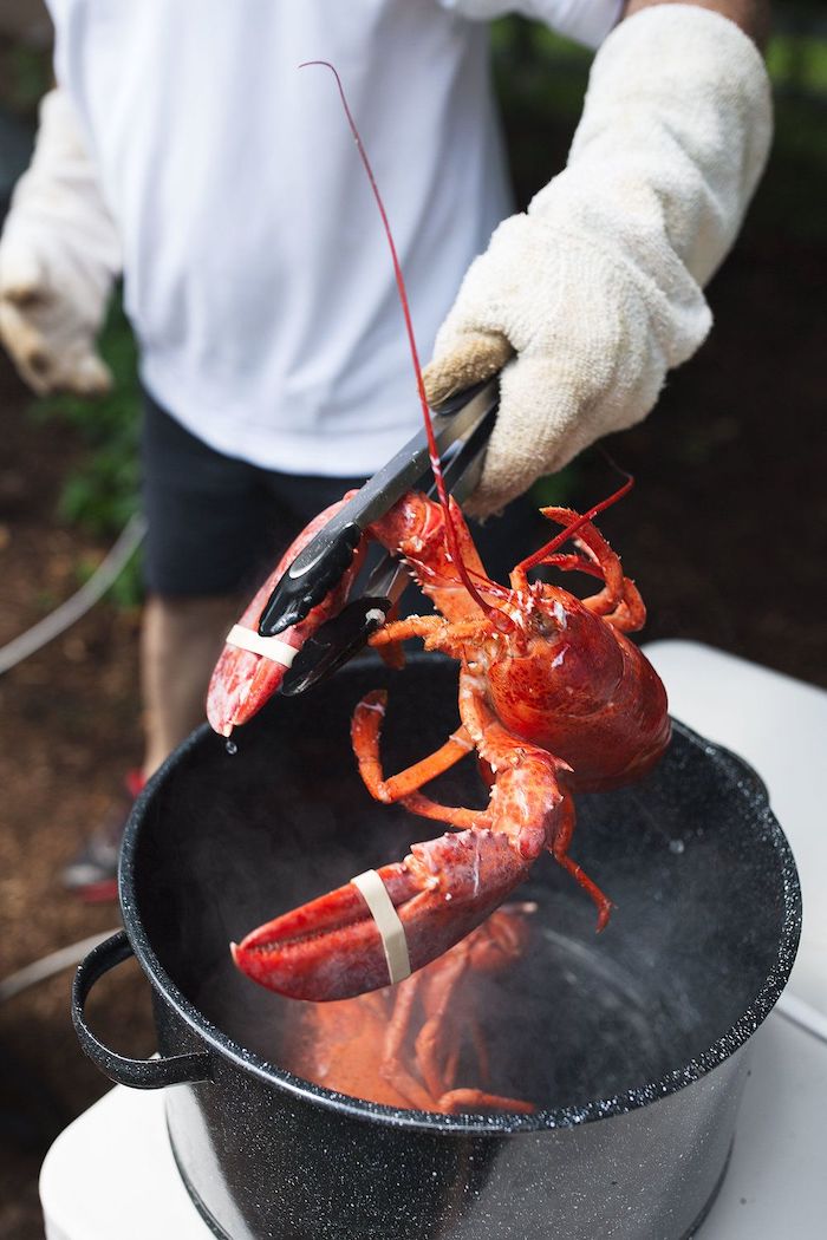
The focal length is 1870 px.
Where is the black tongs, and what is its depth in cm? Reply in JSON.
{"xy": [350, 527], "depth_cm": 90.8}
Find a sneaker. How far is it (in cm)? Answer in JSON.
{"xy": [102, 853], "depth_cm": 173.7}
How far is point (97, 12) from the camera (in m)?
1.22
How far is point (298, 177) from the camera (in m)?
1.22
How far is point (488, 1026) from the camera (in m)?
1.08
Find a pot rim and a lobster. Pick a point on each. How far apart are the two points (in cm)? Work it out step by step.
Pot rim: pixel (495, 1117), depth: about 82.4 cm
Lobster: pixel (512, 720), depth: about 97.1 cm
Gap across the image: about 16.8 cm
Depth gap = 97.1 - 82.4 = 14.7 cm
Distance = sqrt(gap across the image^2 + depth gap^2) = sqrt(16.8^2 + 14.7^2) = 22.3 cm
